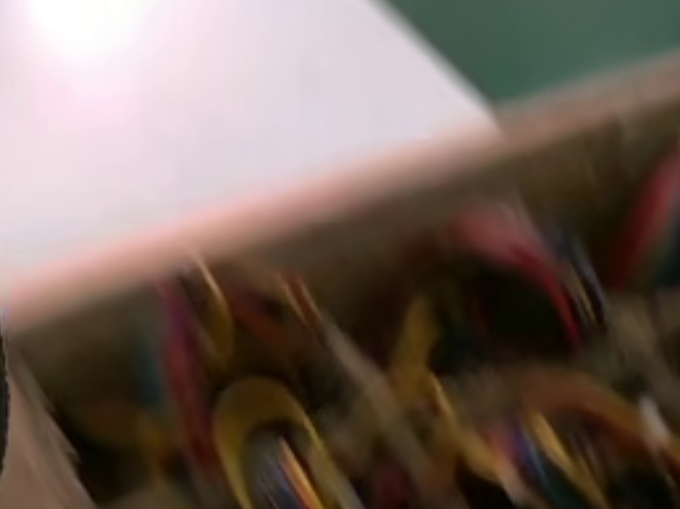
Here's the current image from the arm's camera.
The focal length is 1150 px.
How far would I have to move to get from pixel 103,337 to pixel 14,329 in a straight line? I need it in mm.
28 millimetres
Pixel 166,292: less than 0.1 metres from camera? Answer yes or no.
no
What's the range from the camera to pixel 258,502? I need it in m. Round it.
0.31 metres
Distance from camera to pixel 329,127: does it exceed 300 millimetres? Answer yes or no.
yes
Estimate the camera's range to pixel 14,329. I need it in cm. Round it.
36 centimetres
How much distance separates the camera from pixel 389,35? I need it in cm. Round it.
90 centimetres
